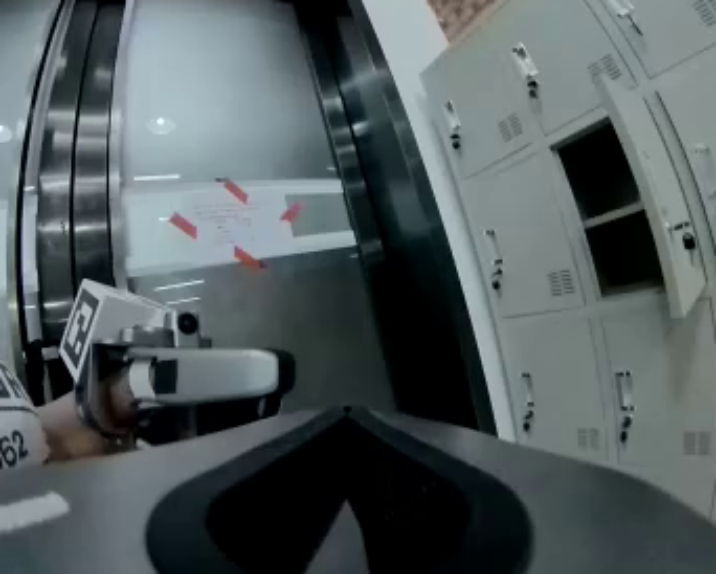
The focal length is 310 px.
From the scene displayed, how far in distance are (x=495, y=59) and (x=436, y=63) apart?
0.800 feet

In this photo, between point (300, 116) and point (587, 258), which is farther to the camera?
point (300, 116)

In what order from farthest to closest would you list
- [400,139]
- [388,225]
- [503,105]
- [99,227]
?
1. [388,225]
2. [400,139]
3. [503,105]
4. [99,227]

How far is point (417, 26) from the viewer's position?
45.59 inches

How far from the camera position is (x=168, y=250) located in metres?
0.752

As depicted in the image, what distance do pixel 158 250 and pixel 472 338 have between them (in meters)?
0.904

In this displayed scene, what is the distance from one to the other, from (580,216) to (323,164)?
2.626ft

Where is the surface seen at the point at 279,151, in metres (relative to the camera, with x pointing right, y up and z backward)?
(-0.256, 0.435, -0.952)

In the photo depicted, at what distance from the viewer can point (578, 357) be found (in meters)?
0.743

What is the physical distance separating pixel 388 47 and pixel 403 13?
35.3 centimetres

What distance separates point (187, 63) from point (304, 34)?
54.0 cm

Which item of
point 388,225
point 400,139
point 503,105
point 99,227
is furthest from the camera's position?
point 388,225

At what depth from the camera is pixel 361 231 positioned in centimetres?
104.6

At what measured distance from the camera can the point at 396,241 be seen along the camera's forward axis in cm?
101.9

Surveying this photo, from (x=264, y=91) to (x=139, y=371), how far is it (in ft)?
3.619

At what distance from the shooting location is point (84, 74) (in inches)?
26.68

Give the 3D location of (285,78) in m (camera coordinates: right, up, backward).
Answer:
(-0.271, 0.768, -1.012)

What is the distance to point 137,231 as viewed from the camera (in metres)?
0.720

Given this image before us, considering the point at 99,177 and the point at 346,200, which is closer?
the point at 99,177

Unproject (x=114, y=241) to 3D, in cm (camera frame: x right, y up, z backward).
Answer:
(-62.0, 10.3, -68.4)

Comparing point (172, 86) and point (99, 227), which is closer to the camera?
point (99, 227)

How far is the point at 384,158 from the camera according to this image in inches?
38.95

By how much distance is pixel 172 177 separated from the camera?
780 millimetres
